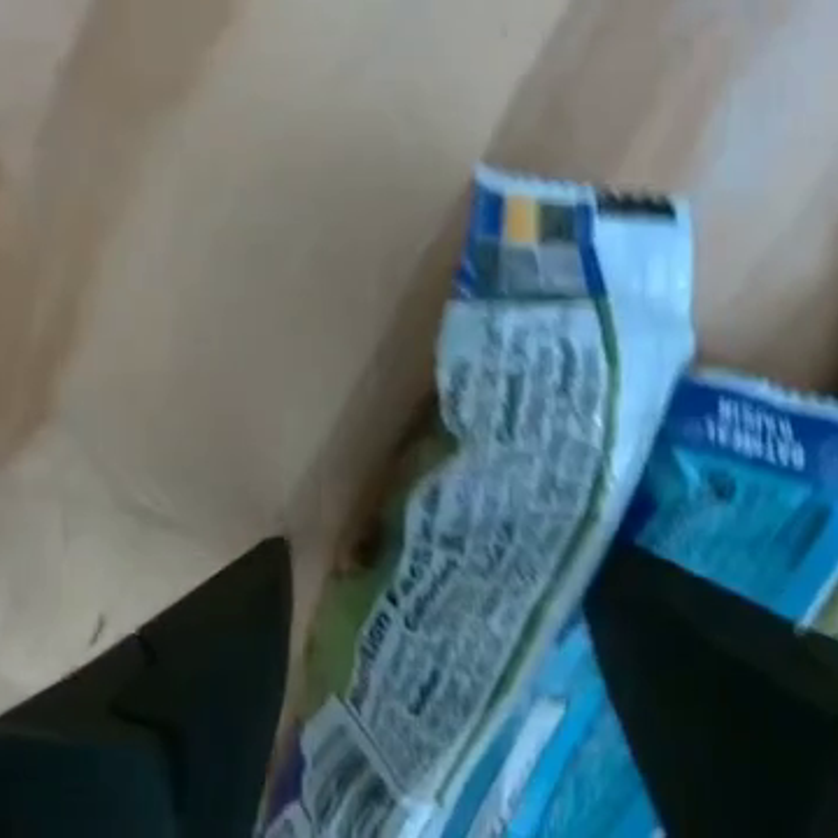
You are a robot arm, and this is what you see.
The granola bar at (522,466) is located 27 millimeters from the end effector's fingertips.
